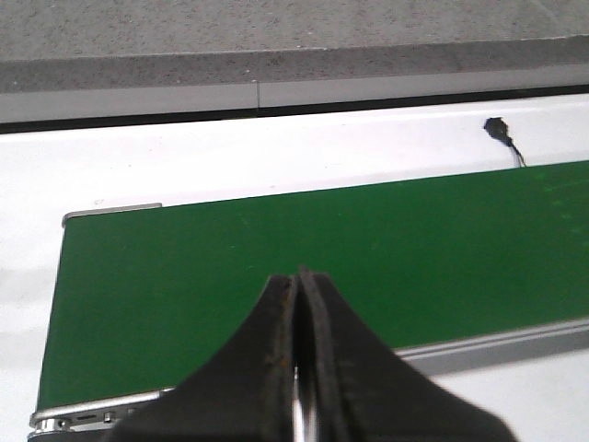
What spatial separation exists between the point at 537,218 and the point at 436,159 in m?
0.158

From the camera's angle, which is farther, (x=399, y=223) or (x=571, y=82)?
(x=571, y=82)

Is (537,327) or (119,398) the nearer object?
(119,398)

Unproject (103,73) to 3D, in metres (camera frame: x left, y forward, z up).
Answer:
(0.203, 0.482, 0.135)

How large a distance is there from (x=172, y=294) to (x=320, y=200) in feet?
0.477

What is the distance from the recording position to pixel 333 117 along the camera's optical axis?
1.869 ft

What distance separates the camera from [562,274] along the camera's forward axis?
35.6 centimetres

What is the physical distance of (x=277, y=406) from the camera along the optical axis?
64 millimetres

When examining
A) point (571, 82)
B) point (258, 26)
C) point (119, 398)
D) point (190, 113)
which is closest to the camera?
point (119, 398)

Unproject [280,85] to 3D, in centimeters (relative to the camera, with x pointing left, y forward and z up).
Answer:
(1.8, 53.1, 13.5)

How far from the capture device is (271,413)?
0.061 meters

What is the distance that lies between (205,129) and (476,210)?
32.0 centimetres

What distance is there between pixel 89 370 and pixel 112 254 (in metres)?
0.088

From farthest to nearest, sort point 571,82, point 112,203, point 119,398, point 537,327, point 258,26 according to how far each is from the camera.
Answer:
point 571,82, point 258,26, point 112,203, point 537,327, point 119,398

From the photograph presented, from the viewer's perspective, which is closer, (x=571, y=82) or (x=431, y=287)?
(x=431, y=287)

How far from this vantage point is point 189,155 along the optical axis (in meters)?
0.515

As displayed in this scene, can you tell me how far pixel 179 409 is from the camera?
0.060 meters

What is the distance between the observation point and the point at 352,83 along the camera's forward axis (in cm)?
53.8

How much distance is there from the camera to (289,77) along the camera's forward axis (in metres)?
0.521

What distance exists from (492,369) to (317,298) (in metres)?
0.336

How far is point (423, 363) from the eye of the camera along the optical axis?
343 millimetres

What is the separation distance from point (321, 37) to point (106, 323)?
1.210ft

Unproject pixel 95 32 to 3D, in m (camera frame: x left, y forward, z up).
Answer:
(0.216, 0.493, 0.182)
